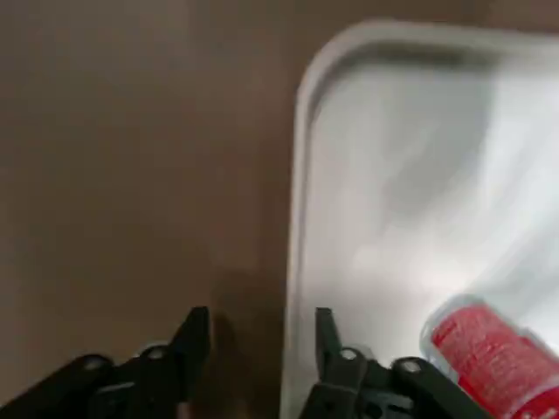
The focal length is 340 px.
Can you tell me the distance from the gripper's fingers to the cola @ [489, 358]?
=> 4.6 in
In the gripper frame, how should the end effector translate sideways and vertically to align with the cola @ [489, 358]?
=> right by 4.4 in, then down by 0.9 in
